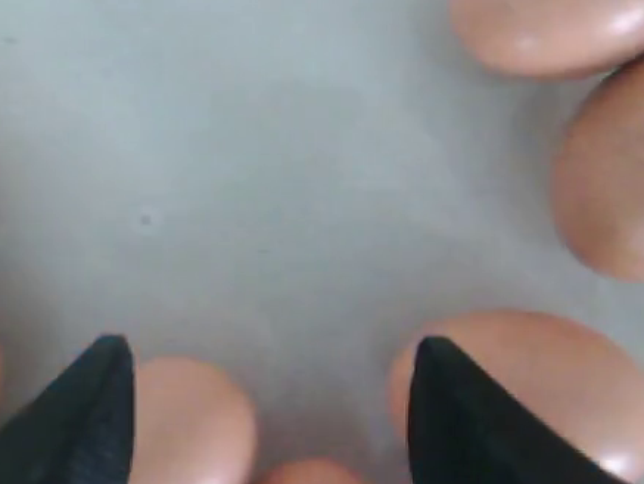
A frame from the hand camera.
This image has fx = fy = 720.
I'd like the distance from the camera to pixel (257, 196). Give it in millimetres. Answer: 193 mm
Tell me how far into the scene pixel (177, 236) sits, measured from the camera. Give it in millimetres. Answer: 194 mm
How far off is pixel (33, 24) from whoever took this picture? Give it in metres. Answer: 0.186 m
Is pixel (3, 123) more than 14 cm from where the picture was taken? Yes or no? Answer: yes
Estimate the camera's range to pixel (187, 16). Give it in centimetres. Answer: 18.7 cm
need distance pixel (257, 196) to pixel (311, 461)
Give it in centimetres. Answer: 6.8 cm
